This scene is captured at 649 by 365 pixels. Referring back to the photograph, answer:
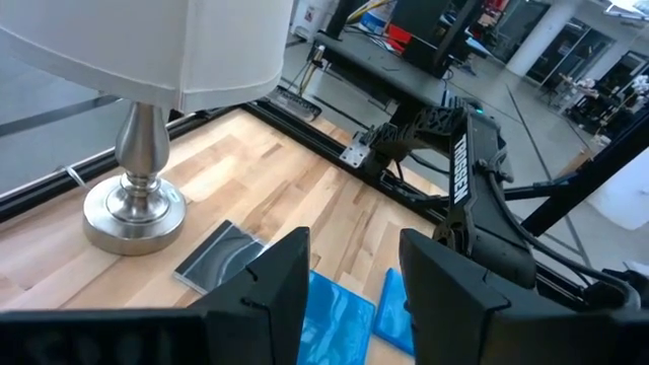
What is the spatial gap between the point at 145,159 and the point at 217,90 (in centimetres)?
19.7

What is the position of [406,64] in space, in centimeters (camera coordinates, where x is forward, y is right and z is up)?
(119.6, 28.8, 44.4)

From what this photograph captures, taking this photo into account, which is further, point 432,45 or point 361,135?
point 432,45

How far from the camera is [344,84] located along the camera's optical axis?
366.2 cm

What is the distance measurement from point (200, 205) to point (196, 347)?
0.54m

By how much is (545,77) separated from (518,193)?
6114 millimetres

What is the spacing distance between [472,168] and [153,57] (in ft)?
0.96

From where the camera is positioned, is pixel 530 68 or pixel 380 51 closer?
pixel 380 51

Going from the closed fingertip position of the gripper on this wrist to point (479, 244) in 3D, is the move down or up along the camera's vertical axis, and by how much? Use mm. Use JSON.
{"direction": "down", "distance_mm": 26}

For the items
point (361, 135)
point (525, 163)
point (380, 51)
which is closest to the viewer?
point (361, 135)

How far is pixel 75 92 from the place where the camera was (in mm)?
2118

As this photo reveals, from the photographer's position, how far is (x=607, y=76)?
507.6cm

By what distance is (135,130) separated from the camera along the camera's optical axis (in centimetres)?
36.7

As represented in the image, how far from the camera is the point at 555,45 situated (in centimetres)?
527.7

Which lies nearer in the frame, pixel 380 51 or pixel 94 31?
pixel 94 31

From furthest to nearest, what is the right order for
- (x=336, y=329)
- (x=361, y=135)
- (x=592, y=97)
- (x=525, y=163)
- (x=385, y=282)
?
(x=592, y=97) → (x=525, y=163) → (x=361, y=135) → (x=385, y=282) → (x=336, y=329)

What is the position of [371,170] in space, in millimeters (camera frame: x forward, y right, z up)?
(782, 105, 36)

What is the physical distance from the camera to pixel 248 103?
31.80 inches

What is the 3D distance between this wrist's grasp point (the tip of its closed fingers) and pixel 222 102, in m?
0.20

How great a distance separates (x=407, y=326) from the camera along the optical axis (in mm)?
518

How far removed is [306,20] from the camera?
12.271ft

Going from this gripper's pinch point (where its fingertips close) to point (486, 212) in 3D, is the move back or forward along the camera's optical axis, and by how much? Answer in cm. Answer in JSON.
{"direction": "forward", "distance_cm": 17.6}

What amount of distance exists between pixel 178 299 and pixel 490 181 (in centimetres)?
39.3

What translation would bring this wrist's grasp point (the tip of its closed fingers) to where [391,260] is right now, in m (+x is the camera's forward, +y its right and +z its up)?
(0.519, 0.114, -0.123)

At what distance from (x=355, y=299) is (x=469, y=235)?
1.016 feet

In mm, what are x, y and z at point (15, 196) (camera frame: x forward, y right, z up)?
(420, -402, -13)

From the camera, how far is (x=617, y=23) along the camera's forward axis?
4846 mm
